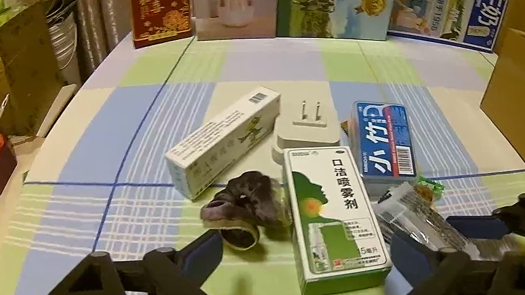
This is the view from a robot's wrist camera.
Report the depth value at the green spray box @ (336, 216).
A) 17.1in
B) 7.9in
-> B)
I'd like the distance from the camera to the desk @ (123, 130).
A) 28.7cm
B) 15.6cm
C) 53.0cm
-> A)
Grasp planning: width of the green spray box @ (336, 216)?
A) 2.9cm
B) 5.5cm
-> B)
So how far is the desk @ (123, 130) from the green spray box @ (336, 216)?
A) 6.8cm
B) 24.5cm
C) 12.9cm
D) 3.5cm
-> B)
